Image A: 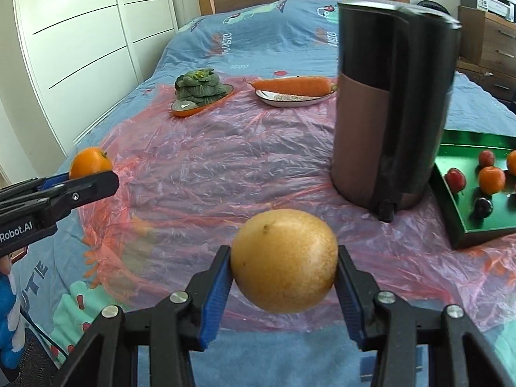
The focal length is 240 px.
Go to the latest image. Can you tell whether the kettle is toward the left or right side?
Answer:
Right
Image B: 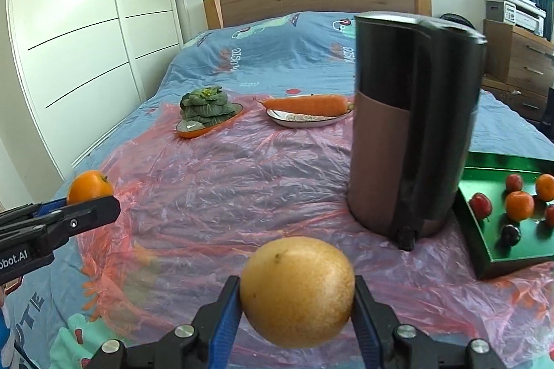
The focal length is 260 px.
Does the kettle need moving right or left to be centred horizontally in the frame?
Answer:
Left
